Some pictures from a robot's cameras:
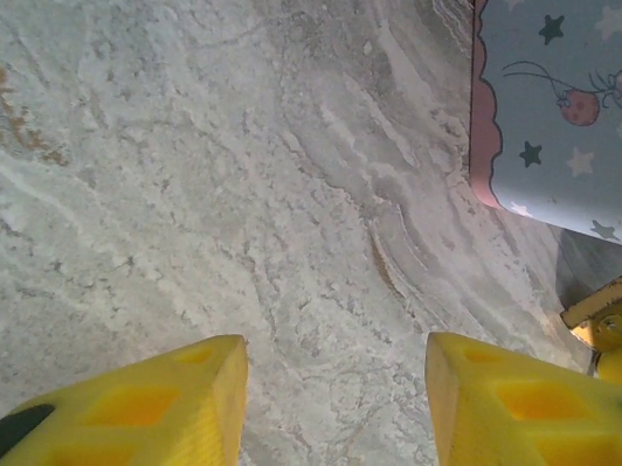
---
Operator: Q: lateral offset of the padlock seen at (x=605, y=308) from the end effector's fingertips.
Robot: 0.094 metres to the right.
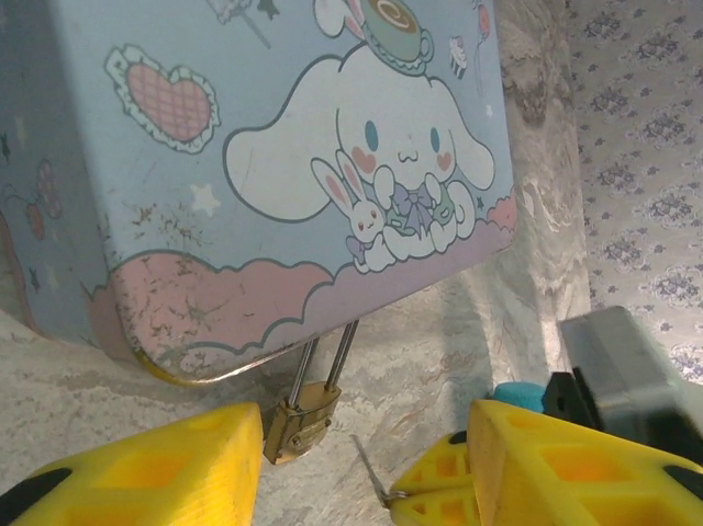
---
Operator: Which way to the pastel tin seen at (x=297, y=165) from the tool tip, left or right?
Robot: Left.
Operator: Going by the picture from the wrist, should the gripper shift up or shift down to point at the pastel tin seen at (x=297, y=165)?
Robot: Up.
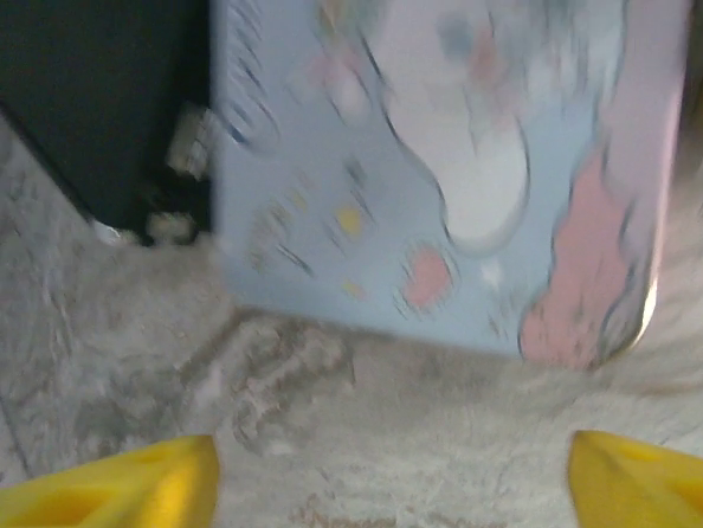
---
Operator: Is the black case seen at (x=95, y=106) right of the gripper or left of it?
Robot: Left.
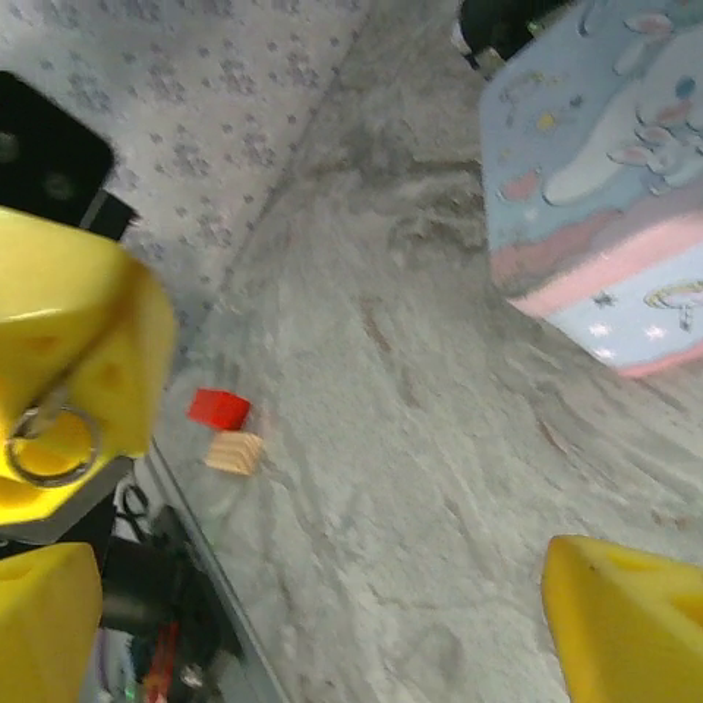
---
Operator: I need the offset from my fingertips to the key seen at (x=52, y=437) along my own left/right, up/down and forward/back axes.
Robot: 0.048 metres to the left / 0.014 metres up / 0.017 metres forward.
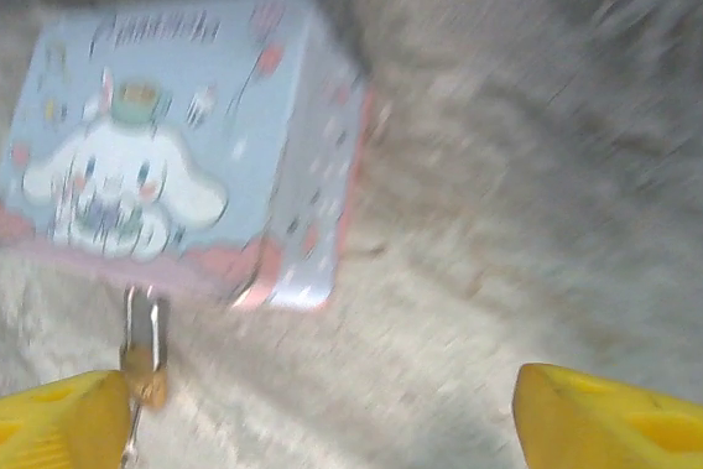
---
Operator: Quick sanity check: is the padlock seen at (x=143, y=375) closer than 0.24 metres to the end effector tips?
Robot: Yes.
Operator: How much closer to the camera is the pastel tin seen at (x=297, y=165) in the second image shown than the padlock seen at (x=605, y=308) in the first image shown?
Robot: 0.062 metres.
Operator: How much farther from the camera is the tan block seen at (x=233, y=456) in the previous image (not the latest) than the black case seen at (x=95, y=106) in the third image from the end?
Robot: 0.237 metres.
